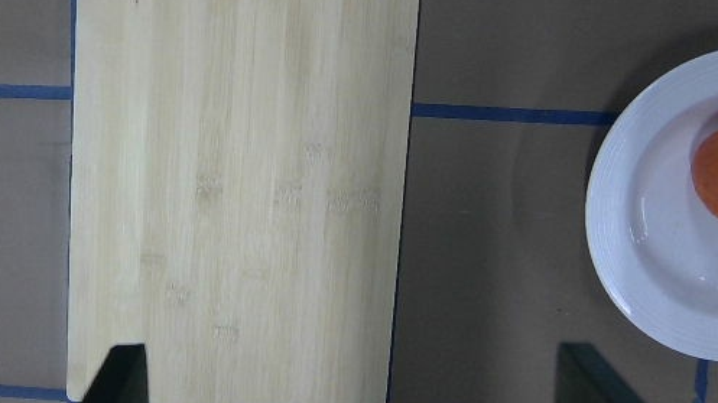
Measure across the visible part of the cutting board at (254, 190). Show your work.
Physical size ≈ 24.2 cm
Opposite edges: (72, 179), (400, 200)
Size in pixels = √((400 − 72)² + (200 − 179)²) = 329 px
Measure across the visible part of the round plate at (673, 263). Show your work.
Physical size ≈ 19.4 cm
Opposite edges: (668, 72), (668, 345)
Size in pixels = 345 − 72 = 273 px
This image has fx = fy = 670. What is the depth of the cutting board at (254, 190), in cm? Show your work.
Distance from the camera = focal length × physical size ÷ size in pixels = 670 × 24.2 ÷ 329 = 49.3 cm
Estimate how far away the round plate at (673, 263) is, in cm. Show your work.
Distance from the camera = focal length × physical size ÷ size in pixels = 670 × 19.4 ÷ 273 = 47.6 cm
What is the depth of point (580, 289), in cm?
50.3
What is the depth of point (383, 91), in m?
0.482
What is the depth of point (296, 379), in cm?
50.6
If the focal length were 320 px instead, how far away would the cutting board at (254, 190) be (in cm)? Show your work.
Distance from the camera = focal length × physical size ÷ size in pixels = 320 × 24.2 ÷ 329 = 23.5 cm
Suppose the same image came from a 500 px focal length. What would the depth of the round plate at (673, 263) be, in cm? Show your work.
Distance from the camera = focal length × physical size ÷ size in pixels = 500 × 19.4 ÷ 273 = 35.5 cm
